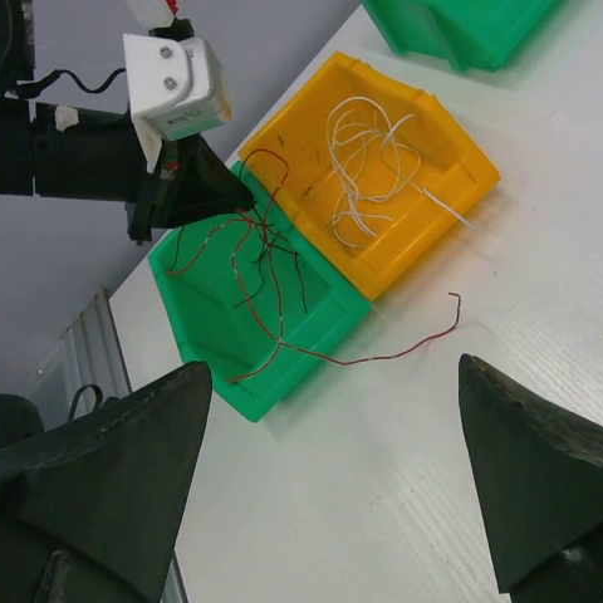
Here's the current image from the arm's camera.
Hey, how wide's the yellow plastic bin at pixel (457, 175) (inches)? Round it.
5
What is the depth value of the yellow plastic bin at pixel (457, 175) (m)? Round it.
0.32
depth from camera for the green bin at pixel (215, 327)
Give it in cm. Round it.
40
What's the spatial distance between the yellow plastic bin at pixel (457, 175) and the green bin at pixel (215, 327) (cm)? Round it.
22
